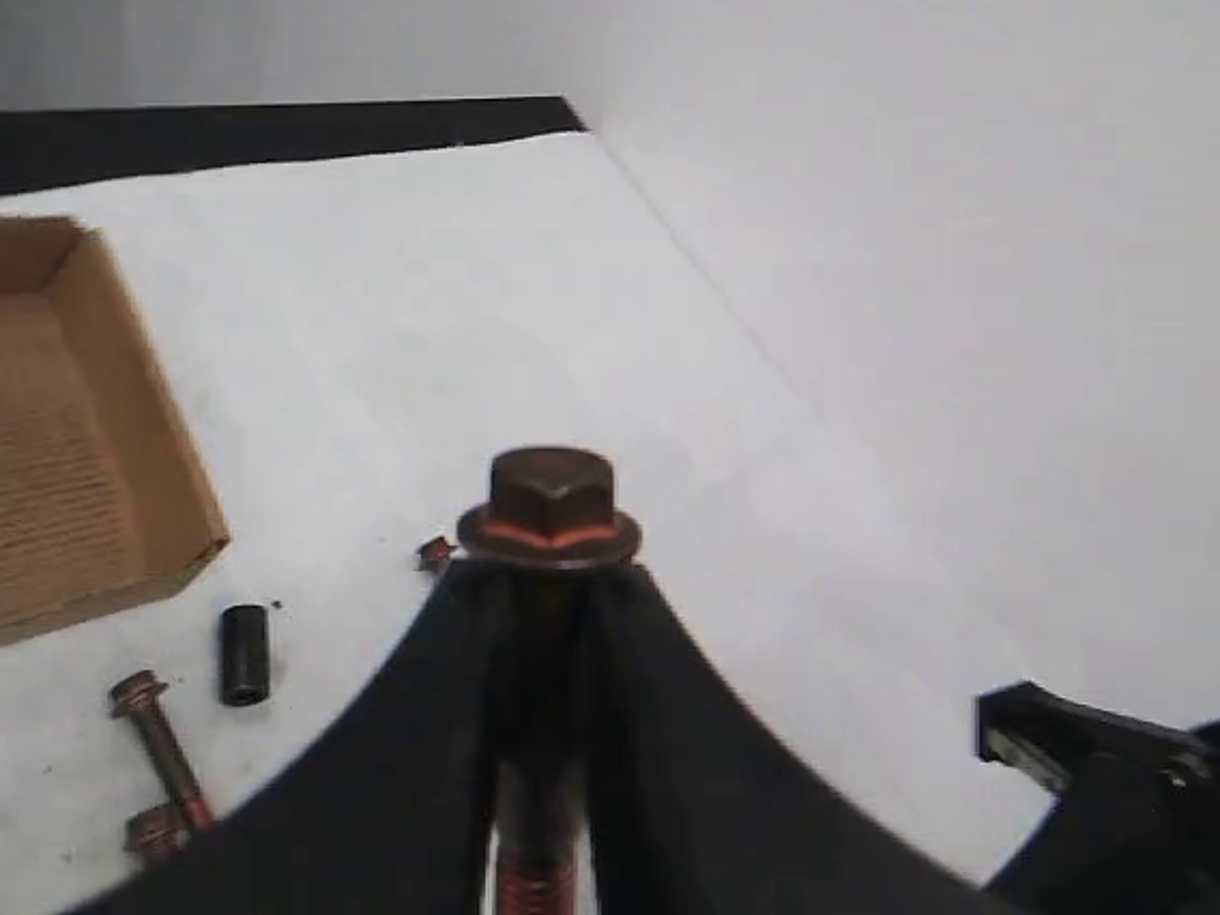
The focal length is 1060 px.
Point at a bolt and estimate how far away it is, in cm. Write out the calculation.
Position in the image: (134, 694)
Endpoints: (131, 677), (180, 817)
Apparent size = √((180 - 131)² + (817 - 677)²) = 148 px
True size ≈ 4.9 cm
Distance from the camera = focal length × true size / apparent size = 1060 × 4.9 / 148 = 35.1 cm
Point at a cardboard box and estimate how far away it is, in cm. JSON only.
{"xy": [28, 495], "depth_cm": 40.1}
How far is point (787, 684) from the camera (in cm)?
58.2
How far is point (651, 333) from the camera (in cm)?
71.7
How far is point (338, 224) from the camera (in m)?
0.60
